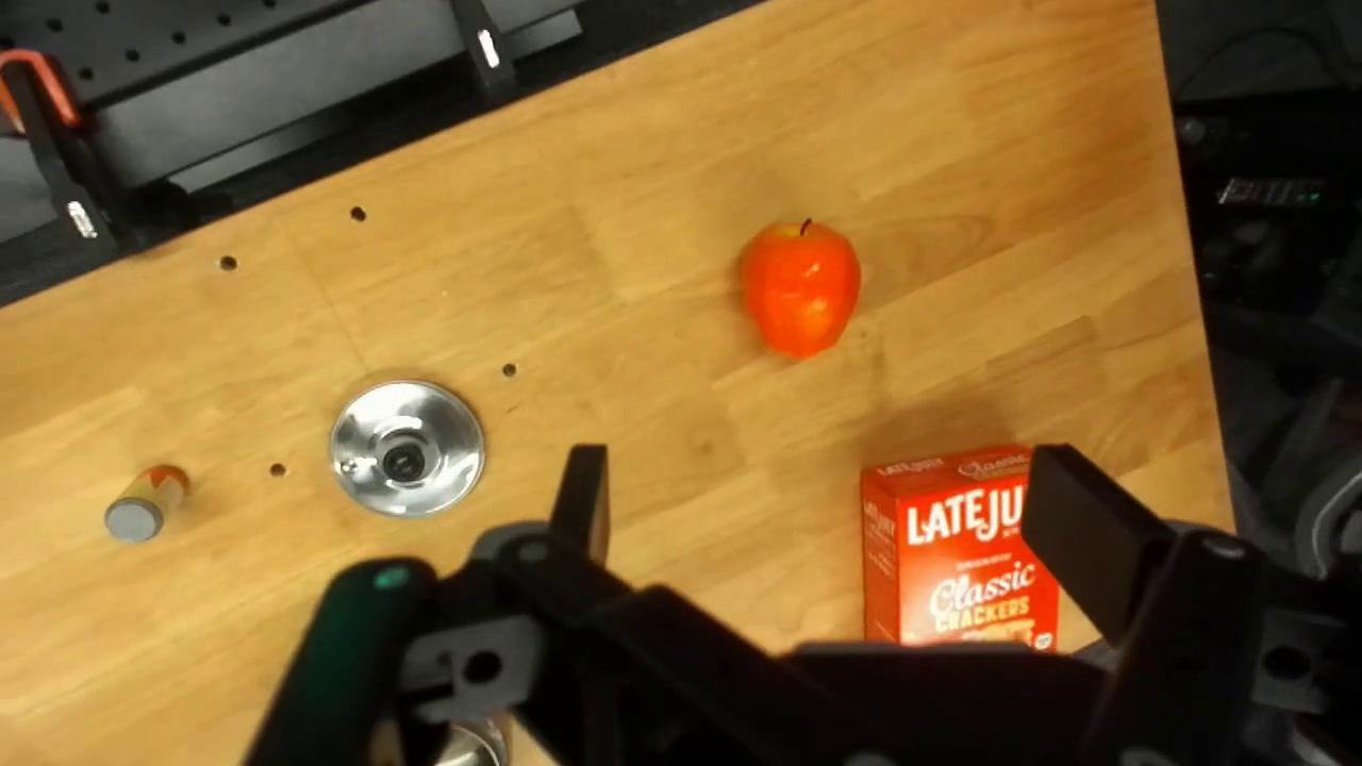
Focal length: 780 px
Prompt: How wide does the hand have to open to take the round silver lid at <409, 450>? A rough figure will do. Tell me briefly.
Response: 0.10m or so.

